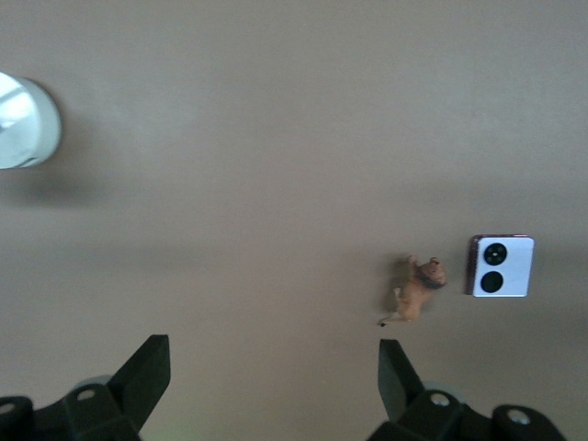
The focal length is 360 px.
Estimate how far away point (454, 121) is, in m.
0.450
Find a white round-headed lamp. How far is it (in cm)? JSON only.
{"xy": [29, 115], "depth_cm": 43.0}
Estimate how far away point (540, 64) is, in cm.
43.4
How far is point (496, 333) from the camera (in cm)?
51.3
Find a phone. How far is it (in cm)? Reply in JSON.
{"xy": [501, 257], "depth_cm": 47.1}
